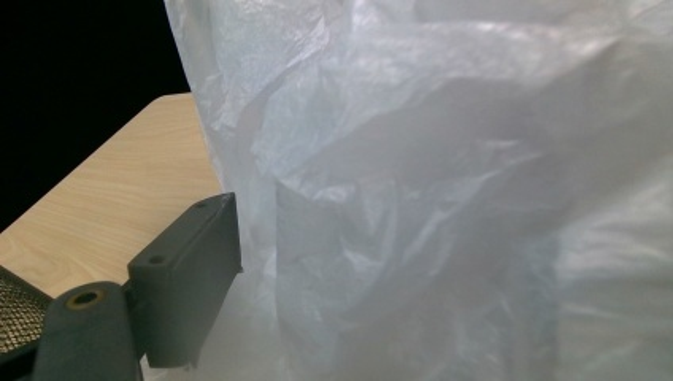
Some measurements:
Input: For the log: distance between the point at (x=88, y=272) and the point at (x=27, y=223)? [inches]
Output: Best guess: 9 inches.
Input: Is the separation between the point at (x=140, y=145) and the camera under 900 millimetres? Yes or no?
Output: Yes.
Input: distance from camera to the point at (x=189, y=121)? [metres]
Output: The point at (x=189, y=121) sits about 0.53 metres away.
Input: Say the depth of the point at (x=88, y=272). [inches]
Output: About 14 inches from the camera.
